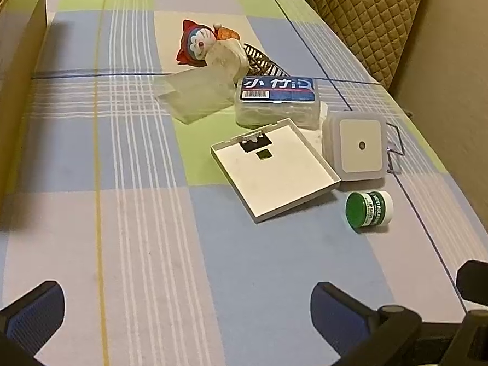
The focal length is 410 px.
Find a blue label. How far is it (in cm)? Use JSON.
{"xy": [258, 89], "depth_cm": 40.0}
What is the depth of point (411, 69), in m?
1.004
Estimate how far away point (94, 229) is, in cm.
30.4
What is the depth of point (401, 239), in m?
0.334
